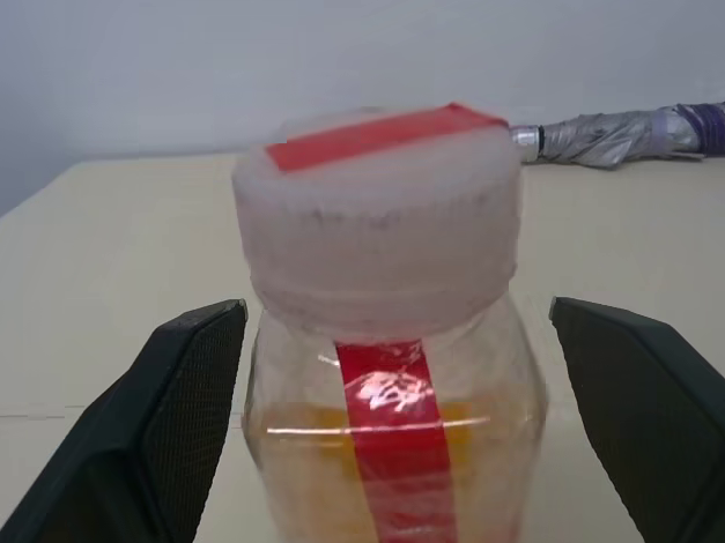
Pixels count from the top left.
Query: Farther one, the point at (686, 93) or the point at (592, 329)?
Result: The point at (686, 93).
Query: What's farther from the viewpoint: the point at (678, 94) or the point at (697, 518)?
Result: The point at (678, 94).
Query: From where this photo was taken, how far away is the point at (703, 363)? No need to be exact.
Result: Approximately 67 millimetres.
